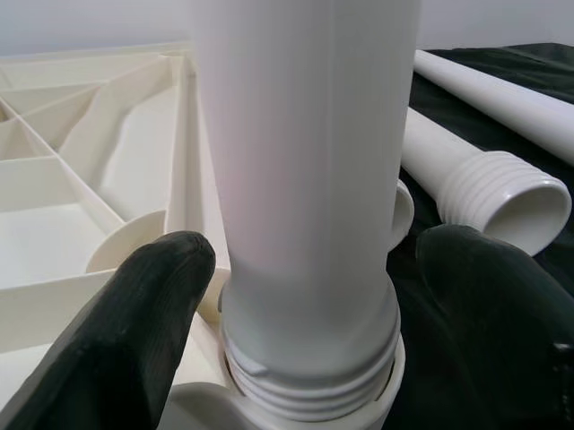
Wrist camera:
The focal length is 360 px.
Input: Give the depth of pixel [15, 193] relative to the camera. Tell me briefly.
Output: 8.1 in, roughly.
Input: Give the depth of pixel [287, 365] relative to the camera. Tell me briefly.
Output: 3.2 in, roughly.
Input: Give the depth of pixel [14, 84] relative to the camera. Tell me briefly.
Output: 15.2 in, roughly.
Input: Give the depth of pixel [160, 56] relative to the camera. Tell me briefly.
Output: 16.2 in, roughly.
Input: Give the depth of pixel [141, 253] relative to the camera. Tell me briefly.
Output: 3.0 in, roughly.
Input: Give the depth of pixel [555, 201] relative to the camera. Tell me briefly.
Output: 6.1 in, roughly.
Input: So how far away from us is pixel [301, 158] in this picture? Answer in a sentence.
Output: I'd say 2.4 in.
